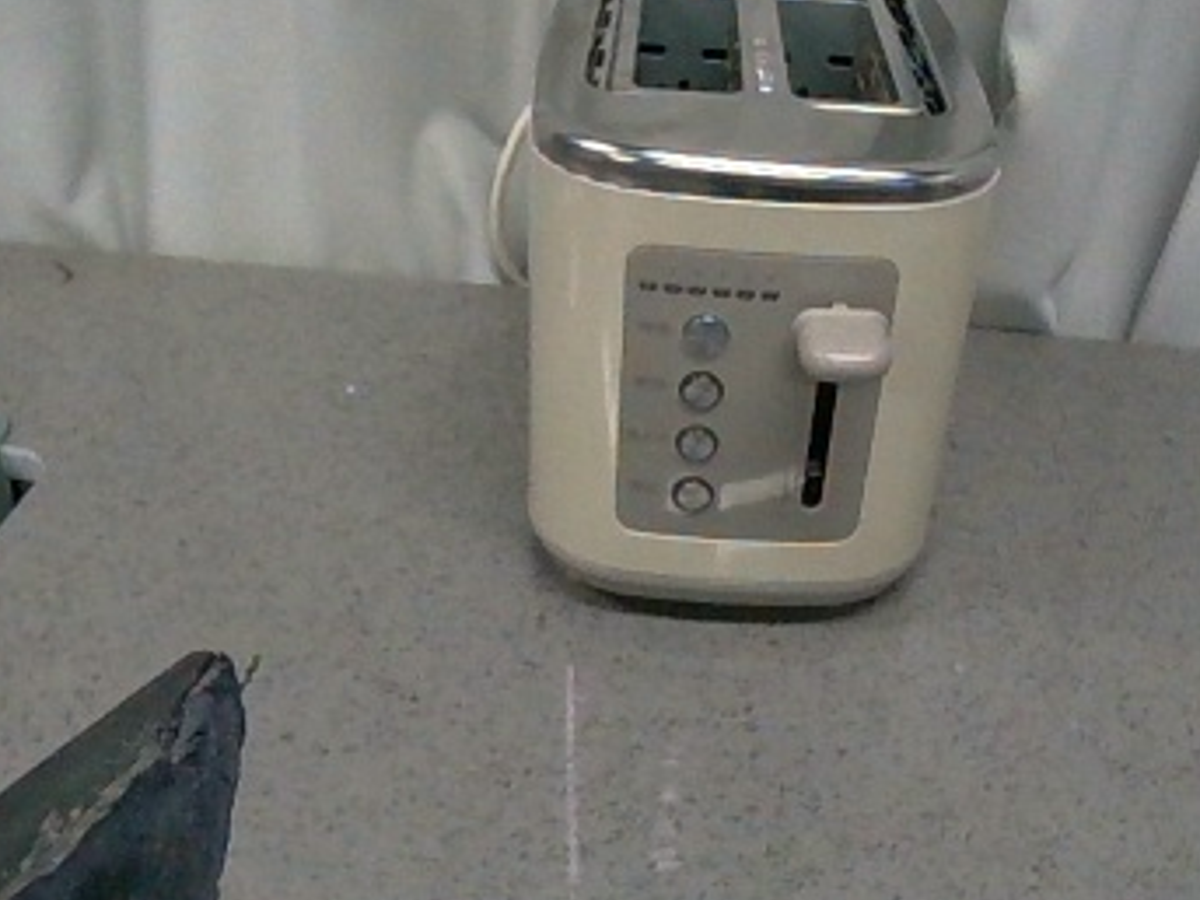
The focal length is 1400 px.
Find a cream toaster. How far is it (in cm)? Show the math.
Position in the image: (760, 173)
Endpoints: (530, 273), (974, 273)
Size in pixels = 974 − 530 = 444 px
Actual size ≈ 14.3 cm
Depth = focal length × actual size / size in pixels = 1400 × 14.3 / 444 = 45.1 cm
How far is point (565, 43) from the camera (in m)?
0.491
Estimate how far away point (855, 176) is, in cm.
41.7
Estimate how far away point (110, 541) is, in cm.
54.3
